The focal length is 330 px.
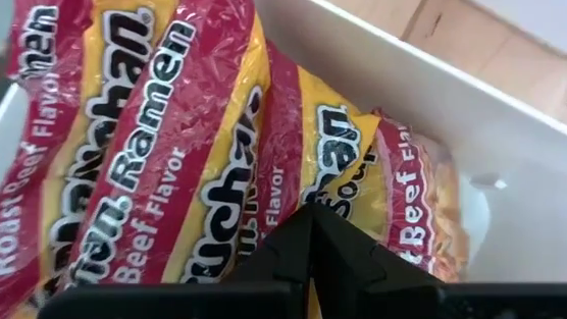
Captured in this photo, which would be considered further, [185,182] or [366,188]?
[366,188]

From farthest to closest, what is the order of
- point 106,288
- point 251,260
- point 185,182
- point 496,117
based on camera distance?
point 496,117
point 185,182
point 251,260
point 106,288

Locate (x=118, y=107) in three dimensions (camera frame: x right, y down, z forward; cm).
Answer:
(-4.9, -1.5, 9.7)

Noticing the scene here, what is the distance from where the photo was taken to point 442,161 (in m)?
0.13

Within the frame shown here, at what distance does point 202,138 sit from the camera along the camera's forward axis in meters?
0.09

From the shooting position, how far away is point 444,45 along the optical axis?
17.2cm

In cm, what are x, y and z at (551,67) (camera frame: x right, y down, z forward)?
(13.5, -4.6, 16.8)

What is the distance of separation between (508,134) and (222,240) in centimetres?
10.1

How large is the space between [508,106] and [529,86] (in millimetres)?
90

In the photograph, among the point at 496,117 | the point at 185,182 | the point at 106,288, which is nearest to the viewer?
the point at 106,288

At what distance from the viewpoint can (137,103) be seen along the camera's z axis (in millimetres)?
87

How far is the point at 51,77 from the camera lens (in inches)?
3.67

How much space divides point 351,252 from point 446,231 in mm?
64

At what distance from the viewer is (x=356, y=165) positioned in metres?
0.10

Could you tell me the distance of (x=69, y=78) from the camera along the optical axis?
9.3 centimetres

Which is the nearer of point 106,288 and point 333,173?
point 106,288

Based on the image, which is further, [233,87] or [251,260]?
[233,87]

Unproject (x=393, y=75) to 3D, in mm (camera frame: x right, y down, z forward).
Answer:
(38, -29, 116)

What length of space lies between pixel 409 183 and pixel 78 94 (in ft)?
0.35

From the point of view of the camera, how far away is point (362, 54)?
115 millimetres

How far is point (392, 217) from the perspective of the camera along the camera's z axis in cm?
10.9

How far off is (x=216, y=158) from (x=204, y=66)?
0.03 metres

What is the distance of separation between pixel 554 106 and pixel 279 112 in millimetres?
154
